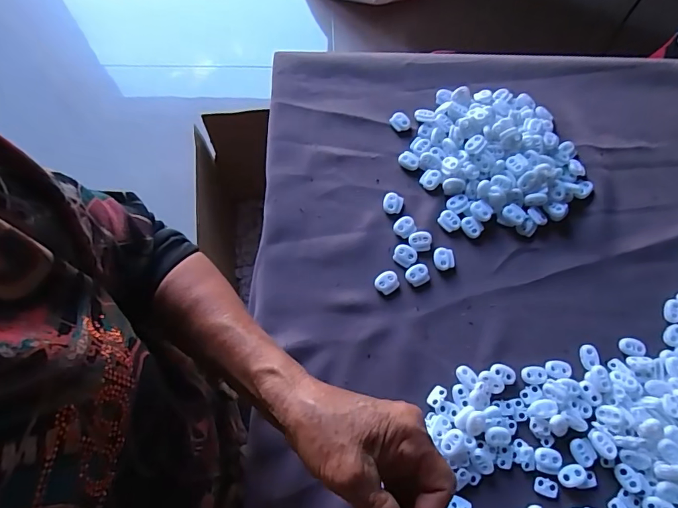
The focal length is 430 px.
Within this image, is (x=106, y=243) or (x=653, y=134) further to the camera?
(x=653, y=134)

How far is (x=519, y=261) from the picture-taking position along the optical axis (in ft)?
1.37

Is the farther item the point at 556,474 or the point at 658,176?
the point at 658,176

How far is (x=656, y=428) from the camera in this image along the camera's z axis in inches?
13.68

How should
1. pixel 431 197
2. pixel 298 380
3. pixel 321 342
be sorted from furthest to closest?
1. pixel 431 197
2. pixel 321 342
3. pixel 298 380

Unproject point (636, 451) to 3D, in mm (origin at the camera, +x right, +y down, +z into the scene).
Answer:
(245, 163, 351)

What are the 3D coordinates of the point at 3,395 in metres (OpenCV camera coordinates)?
(-0.138, 0.058, 0.182)

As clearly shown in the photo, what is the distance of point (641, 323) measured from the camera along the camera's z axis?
397 millimetres

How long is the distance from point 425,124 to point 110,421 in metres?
0.39

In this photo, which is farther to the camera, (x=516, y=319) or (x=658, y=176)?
(x=658, y=176)

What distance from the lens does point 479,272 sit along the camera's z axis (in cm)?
41.3

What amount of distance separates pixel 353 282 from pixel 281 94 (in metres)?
0.23

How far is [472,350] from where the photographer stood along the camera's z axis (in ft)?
1.27

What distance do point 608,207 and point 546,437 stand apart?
0.24m

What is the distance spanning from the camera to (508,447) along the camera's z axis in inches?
14.13

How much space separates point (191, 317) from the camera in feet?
1.02

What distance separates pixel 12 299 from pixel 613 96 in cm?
57.7

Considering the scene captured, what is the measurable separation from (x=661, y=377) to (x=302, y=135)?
1.340 ft

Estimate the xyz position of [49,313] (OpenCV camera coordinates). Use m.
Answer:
(-0.147, 0.030, 0.223)

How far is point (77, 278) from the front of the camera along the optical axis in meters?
0.25

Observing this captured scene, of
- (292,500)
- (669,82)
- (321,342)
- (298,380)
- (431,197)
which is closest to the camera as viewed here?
(298,380)

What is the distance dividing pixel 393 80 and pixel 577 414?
0.38 m

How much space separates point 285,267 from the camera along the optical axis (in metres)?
0.41
